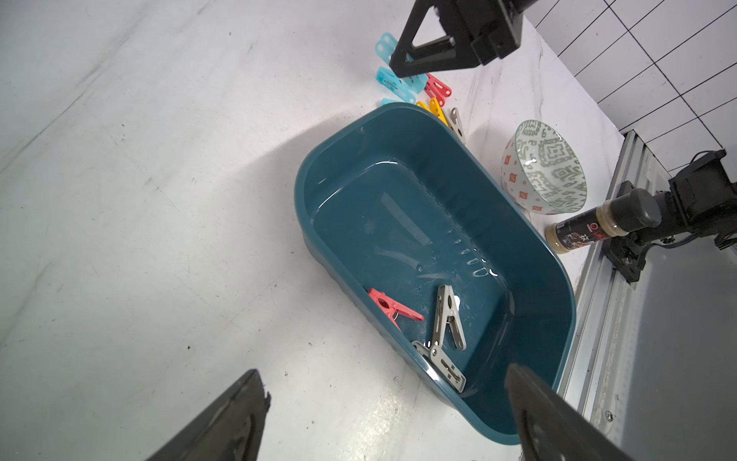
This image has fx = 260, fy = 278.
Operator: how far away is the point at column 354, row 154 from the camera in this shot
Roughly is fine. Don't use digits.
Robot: Nine inches.
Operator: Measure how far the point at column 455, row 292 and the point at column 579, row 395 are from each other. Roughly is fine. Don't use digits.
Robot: Seven inches.
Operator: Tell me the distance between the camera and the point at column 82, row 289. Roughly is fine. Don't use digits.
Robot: Six inches.
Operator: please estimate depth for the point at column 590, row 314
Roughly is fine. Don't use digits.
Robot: Thirteen inches.
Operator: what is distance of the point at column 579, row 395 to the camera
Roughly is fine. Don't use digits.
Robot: Eleven inches.
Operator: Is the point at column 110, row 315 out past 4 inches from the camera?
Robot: Yes.
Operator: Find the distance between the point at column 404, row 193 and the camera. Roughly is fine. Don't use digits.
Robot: Eleven inches.
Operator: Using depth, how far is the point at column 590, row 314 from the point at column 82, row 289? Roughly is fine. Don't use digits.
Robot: Nineteen inches.
